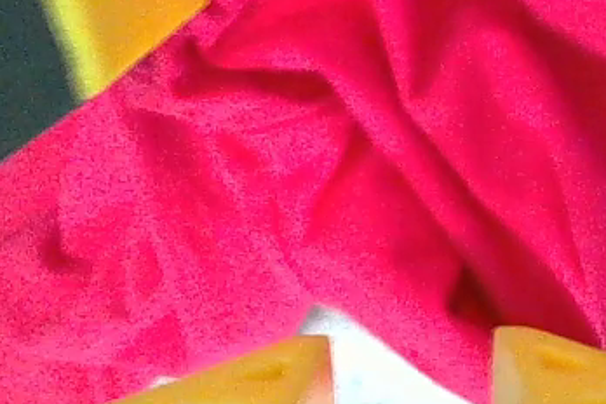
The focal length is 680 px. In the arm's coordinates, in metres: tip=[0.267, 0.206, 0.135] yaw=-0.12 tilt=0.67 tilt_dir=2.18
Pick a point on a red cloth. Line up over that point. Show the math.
Red cloth: pixel (575, 44)
Where the gripper would land: (543, 279)
Error right in the picture ≈ 0.009 m
Error up in the picture ≈ 0.050 m
Picture right, in the arm's axes = (cos(yaw), sin(yaw)) = (cos(-0.12), sin(-0.12)) = (0.993, -0.120)
Picture up, in the arm's axes = (-sin(yaw), cos(yaw)) = (0.120, 0.993)
Move = error right · picture right + error up · picture up = 0.009 · (0.993, -0.120) + 0.050 · (0.120, 0.993) = (0.015, 0.049) m
Target = tip + move = (0.267, 0.206) + (0.015, 0.049) = (0.282, 0.255) m
Distance to move = √(0.015² + 0.049²) = 0.051 m
Already lined up (within 0.02 m)? 0.051 ≥ 0.02, so no
